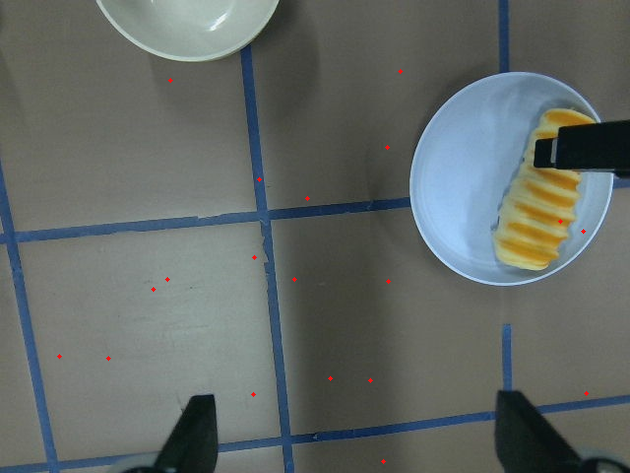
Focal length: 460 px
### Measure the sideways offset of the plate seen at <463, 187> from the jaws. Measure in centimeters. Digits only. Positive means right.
13.0

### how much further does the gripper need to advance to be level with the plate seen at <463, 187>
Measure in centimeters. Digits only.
30.2

